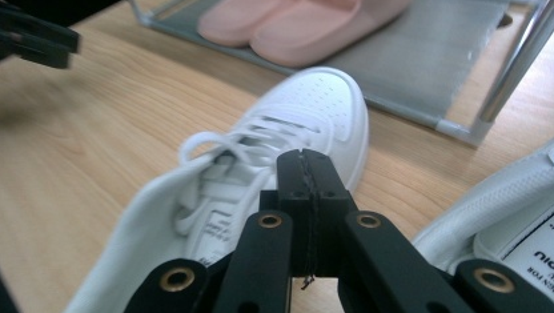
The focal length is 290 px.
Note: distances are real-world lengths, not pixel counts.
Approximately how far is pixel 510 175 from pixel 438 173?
11.5 cm

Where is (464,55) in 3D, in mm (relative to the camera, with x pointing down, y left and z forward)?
(-108, -200, 308)

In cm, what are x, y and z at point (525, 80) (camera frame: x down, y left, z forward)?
(-7.3, -23.9, 27.7)

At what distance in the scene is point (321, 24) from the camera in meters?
0.321

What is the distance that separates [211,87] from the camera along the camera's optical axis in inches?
12.99

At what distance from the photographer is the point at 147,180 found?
257 millimetres

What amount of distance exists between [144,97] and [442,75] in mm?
324

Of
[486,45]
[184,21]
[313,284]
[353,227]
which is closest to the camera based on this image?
[353,227]

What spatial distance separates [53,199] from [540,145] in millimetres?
412

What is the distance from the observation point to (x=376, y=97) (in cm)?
27.7

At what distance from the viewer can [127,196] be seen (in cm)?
24.8

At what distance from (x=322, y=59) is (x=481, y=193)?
0.792 feet

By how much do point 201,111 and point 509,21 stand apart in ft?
1.221

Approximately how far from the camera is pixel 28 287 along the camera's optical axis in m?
0.208

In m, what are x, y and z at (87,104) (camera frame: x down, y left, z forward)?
(-0.061, 0.223, 0.338)

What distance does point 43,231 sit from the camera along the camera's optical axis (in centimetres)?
23.6

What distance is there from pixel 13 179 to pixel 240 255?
1.074 feet

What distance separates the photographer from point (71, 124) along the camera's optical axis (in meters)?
0.318

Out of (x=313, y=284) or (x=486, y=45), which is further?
(x=486, y=45)

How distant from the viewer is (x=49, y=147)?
29.9 centimetres

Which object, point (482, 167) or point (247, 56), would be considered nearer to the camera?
point (482, 167)

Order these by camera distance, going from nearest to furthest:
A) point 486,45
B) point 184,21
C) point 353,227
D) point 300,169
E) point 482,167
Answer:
point 353,227 < point 300,169 < point 482,167 < point 486,45 < point 184,21

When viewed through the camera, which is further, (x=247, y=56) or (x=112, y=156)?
(x=247, y=56)
